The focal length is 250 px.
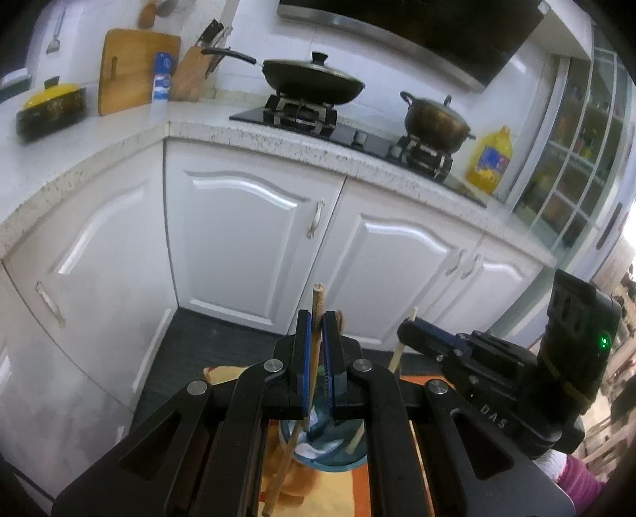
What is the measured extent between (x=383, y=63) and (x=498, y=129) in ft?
2.131

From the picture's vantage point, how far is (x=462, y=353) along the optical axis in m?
0.136

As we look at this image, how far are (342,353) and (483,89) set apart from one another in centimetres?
116.9

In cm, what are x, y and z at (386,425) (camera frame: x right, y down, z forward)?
(1.9, 4.4, 5.3)

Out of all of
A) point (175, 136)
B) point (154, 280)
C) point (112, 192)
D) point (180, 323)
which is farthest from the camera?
point (180, 323)

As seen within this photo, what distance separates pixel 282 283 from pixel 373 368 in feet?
2.210

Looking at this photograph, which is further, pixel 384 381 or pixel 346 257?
pixel 346 257

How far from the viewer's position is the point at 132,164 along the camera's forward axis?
0.366 metres

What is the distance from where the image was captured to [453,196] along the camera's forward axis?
52.9cm

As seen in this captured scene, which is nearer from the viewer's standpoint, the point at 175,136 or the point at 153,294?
the point at 175,136

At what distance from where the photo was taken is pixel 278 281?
29.02 inches

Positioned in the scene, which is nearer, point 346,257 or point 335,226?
point 335,226

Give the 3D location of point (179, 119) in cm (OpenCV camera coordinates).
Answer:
(-30.7, -32.1, 42.8)

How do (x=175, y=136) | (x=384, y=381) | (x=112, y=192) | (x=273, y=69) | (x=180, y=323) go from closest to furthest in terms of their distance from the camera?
(x=384, y=381), (x=112, y=192), (x=175, y=136), (x=273, y=69), (x=180, y=323)

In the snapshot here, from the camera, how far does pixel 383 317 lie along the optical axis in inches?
32.71

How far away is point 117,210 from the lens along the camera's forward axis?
0.365 m

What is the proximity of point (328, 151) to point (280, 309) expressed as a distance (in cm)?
55.3

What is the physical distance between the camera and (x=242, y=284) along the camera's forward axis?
75.8 cm

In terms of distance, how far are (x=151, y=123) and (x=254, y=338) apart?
823 millimetres

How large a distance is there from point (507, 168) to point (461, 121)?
1.948 feet

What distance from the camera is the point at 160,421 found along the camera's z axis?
0.051 metres

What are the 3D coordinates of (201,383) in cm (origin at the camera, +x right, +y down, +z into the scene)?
(-3.9, 4.3, 7.0)

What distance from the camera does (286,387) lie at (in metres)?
0.076
